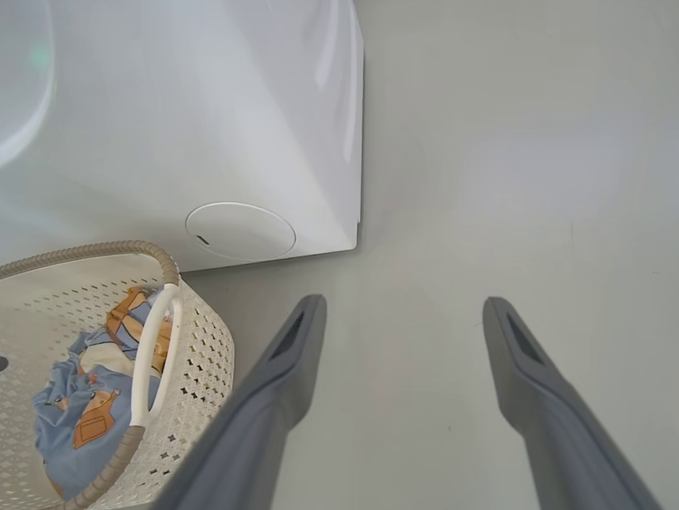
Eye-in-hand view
Of the basket at (199, 355) and point (195, 79), the one farther from the camera is the basket at (199, 355).
The distance separating point (127, 412) and the basket at (199, 355) is roughly 7.1 cm.
From the viewpoint of this photo, point (230, 141) is 31.1 cm away.
Comparing how far point (566, 7) and point (32, 391) are from the camera, the nearer is point (32, 391).
